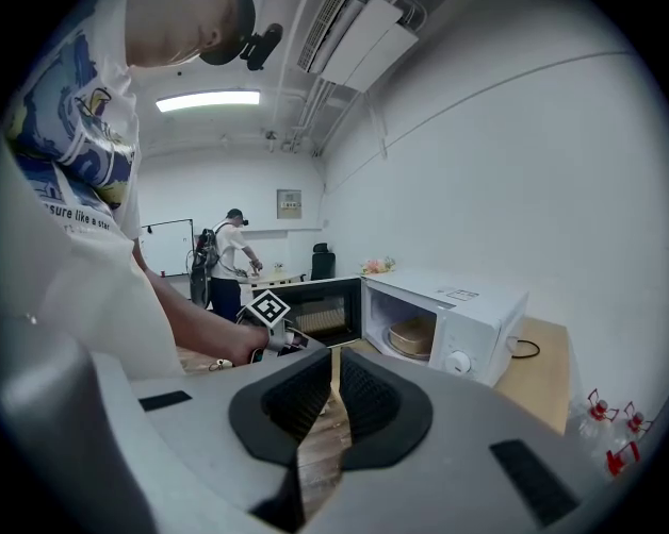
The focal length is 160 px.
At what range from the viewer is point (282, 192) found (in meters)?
2.646

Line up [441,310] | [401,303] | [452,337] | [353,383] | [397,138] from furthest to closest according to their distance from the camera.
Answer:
[397,138] → [401,303] → [441,310] → [452,337] → [353,383]

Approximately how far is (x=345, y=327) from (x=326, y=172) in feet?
9.665

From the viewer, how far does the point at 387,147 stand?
135.6 centimetres

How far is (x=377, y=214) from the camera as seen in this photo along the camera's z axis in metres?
1.647

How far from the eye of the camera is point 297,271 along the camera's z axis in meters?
2.928

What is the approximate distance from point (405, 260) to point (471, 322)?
128.2cm

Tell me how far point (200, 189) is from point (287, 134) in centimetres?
169.4

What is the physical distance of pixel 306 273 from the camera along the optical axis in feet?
9.814

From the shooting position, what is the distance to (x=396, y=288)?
1.271 ft

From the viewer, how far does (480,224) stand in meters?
0.758

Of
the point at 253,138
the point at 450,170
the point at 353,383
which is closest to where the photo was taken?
the point at 353,383

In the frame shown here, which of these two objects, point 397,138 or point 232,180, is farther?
point 232,180

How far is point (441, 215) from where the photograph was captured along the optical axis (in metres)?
1.000

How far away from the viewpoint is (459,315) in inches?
8.01

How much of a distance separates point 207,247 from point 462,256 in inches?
87.33

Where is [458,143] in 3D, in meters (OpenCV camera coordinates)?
(0.824, -0.830, 0.751)

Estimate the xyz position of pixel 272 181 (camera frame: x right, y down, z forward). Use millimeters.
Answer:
(-1098, -1507, 2546)

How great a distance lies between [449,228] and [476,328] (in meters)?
1.049

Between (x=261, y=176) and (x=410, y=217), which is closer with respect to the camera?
(x=410, y=217)

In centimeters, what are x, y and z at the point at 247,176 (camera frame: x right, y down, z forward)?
(-149.2, -156.1, 236.6)

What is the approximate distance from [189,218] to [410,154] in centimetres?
316.8
